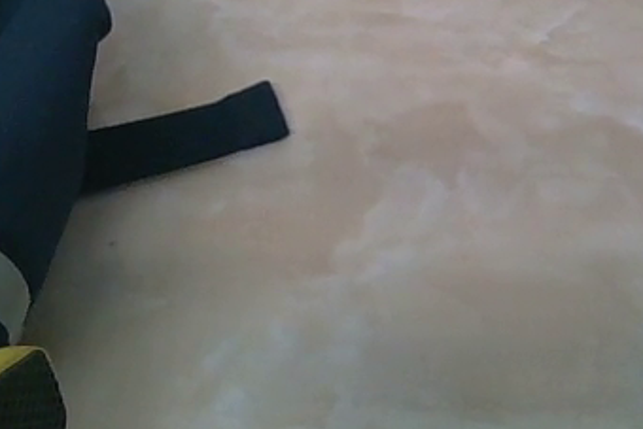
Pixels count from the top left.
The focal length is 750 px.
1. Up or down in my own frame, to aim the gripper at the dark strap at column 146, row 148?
down
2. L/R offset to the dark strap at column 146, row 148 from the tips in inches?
3.5in left
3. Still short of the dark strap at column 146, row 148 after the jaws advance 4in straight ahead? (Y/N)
Y
